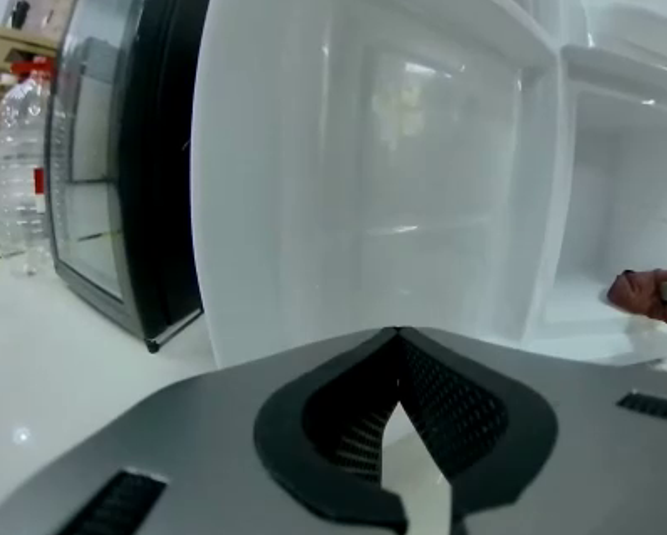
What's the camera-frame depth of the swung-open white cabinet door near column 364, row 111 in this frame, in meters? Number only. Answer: 0.129
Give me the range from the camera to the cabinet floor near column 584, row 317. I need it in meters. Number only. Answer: 0.274
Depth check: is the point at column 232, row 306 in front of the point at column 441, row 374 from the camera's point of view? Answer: no
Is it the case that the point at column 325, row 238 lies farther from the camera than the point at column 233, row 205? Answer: yes
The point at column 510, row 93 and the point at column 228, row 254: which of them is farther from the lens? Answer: point at column 510, row 93
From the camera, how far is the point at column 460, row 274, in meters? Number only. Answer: 0.211
